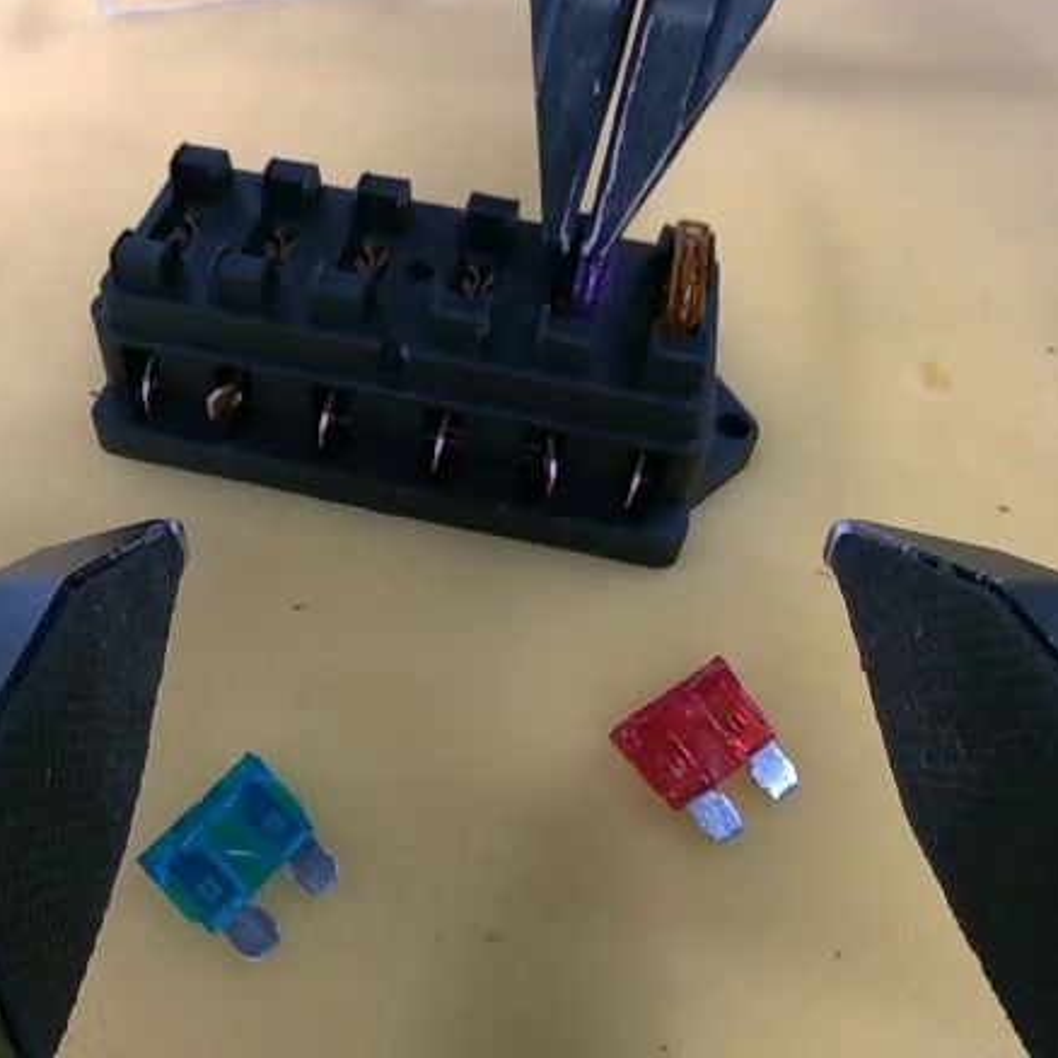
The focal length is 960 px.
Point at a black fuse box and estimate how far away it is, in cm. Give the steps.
Position in the image: (363, 346)
Edges: (106, 280), (745, 410)
Size in the image = √((745 - 106)² + (410 - 280)²) = 652 px
Physical size ≈ 10.4 cm
Depth = focal length × physical size / size in the image = 960 × 10.4 / 652 = 15.3 cm
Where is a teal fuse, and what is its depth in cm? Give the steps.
Position in the image: (247, 829)
Edges: (188, 919), (303, 811)
Size in the image = √((303 - 188)² + (919 - 811)²) = 158 px
Physical size ≈ 1.8 cm
Depth = focal length × physical size / size in the image = 960 × 1.8 / 158 = 10.9 cm
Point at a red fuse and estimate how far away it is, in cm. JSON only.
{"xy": [701, 730], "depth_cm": 12.6}
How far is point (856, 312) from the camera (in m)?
0.174
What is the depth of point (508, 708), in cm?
13.3
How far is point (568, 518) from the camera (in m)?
0.144
